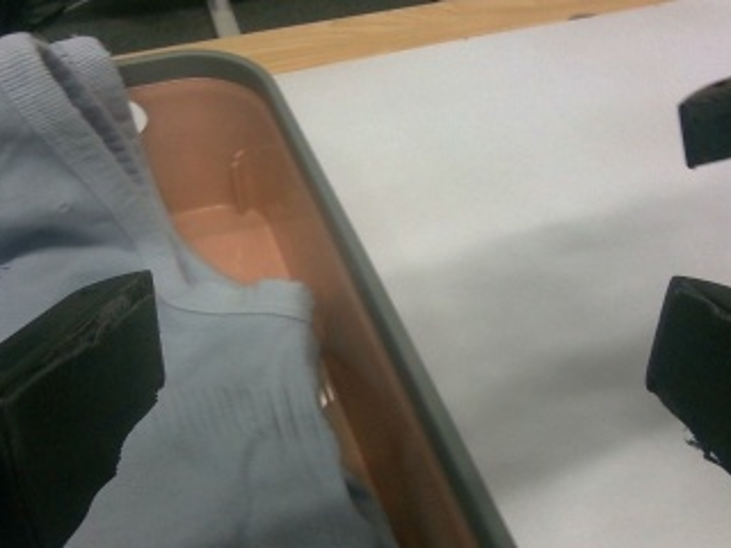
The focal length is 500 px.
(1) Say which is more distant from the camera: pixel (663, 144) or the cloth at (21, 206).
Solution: pixel (663, 144)
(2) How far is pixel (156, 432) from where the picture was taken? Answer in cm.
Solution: 14.8 centimetres
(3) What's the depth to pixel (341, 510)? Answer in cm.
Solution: 14.7 centimetres
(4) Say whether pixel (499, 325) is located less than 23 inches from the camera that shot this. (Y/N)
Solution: Y
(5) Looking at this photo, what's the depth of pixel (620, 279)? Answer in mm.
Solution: 265 millimetres
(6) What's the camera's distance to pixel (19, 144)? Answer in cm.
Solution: 15.5 centimetres
